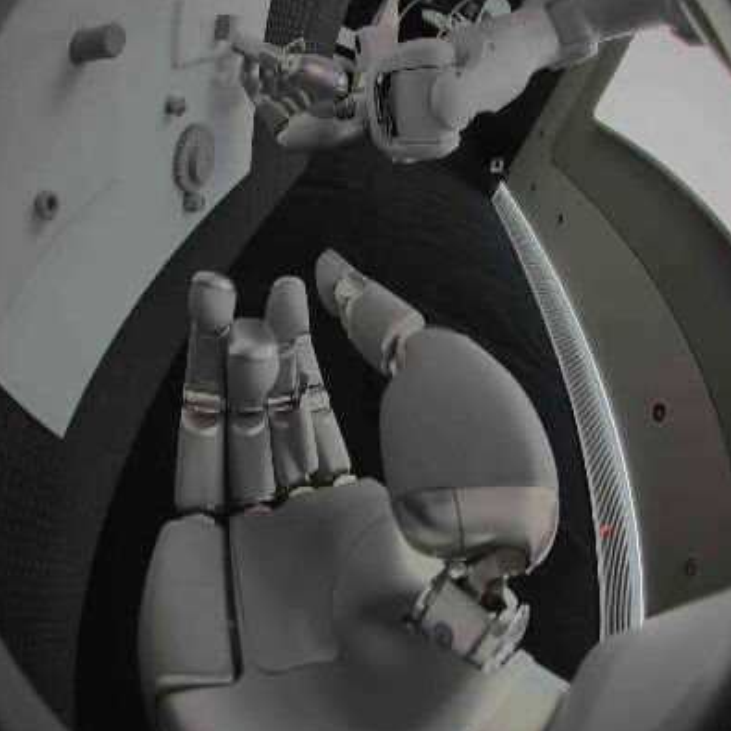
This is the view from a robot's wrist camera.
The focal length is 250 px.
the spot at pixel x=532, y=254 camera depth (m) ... 2.31
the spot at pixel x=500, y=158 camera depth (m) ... 2.53
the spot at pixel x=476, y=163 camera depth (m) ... 2.65
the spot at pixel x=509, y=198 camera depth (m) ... 2.60
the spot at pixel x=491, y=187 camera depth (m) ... 2.83
